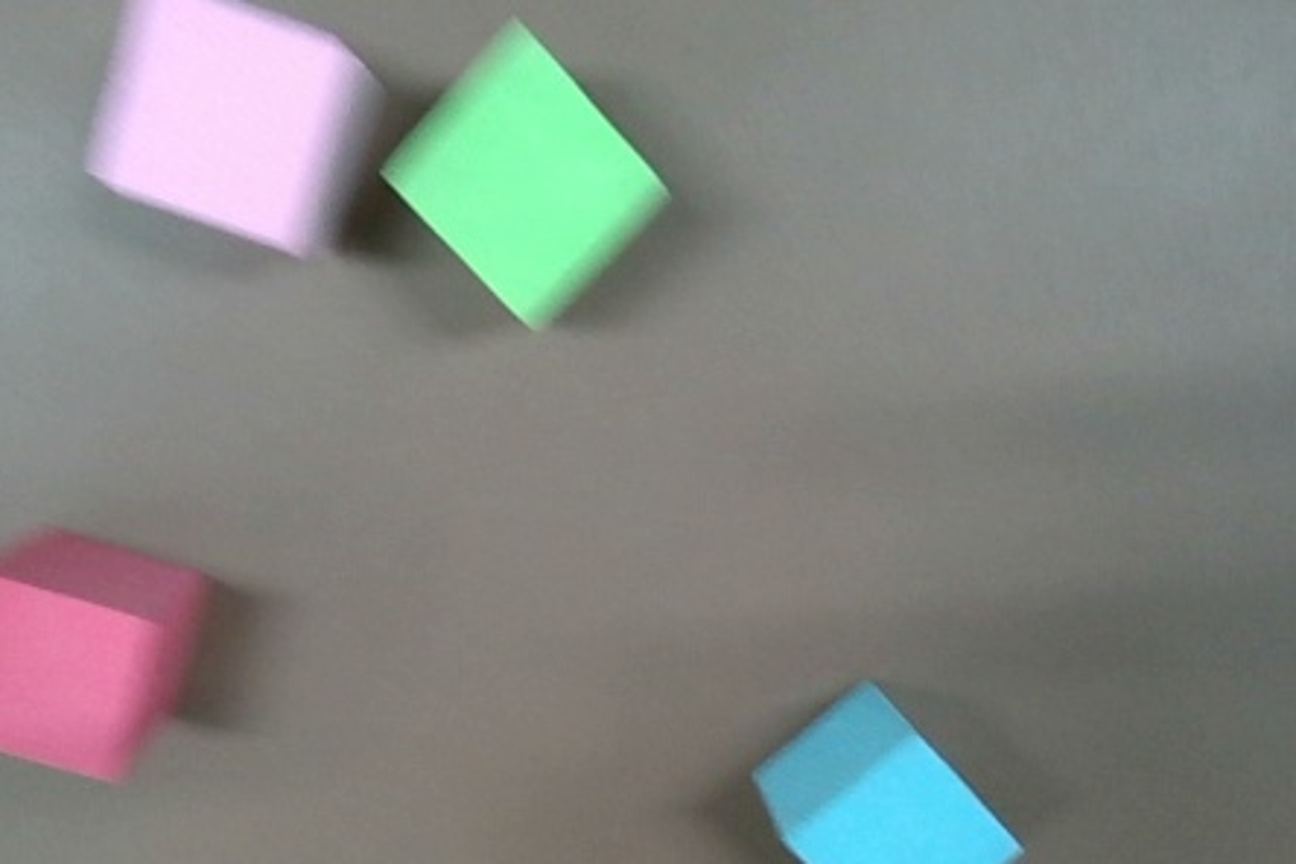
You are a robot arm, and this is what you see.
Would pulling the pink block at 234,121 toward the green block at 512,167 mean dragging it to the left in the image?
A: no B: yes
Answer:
A
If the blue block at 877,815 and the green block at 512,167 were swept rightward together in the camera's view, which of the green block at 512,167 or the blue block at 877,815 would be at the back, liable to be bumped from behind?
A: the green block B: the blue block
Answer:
A
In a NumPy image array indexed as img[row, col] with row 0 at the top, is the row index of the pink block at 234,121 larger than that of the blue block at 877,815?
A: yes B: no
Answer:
B
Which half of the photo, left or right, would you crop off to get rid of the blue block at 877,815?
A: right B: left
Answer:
A
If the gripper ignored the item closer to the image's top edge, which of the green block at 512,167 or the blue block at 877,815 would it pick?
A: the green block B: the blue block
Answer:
B
